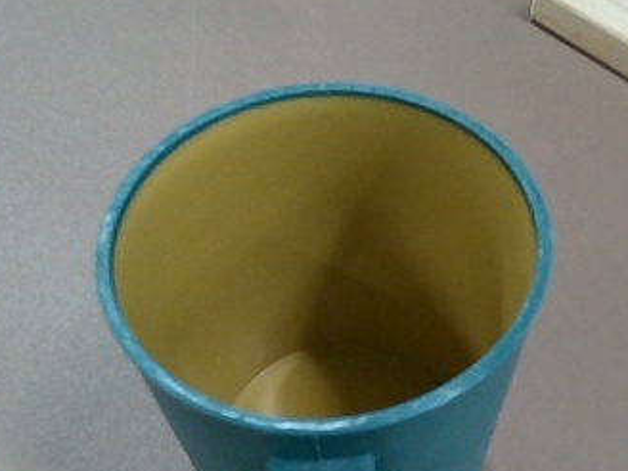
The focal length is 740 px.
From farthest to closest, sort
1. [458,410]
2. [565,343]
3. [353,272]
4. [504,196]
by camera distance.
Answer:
[565,343] → [353,272] → [504,196] → [458,410]

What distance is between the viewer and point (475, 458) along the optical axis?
0.485 ft

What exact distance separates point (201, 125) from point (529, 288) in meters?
0.072

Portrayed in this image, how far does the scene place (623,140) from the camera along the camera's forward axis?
0.313 m

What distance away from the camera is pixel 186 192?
156 millimetres

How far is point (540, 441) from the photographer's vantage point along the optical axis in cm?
21.5

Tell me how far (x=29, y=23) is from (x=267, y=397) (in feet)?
0.784

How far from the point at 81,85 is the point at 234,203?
0.192 m

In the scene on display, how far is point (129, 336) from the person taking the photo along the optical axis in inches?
4.78

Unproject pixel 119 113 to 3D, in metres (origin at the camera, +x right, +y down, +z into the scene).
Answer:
(-0.079, -0.049, 0.319)

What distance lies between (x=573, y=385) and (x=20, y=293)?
7.25 inches

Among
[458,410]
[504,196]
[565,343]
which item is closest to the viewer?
[458,410]

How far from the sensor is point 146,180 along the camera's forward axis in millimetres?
147

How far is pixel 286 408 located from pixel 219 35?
0.690 feet

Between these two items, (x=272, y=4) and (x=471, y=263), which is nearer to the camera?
(x=471, y=263)

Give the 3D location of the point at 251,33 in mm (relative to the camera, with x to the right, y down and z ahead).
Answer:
(-28, -93, 362)

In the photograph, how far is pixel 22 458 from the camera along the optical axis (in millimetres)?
213

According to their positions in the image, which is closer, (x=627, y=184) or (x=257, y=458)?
(x=257, y=458)

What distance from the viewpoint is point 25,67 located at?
0.340m

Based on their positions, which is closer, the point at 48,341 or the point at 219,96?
the point at 48,341

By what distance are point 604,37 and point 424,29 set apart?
84mm

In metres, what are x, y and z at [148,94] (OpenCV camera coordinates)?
(-0.069, -0.058, 0.329)

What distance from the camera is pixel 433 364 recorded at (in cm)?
20.4
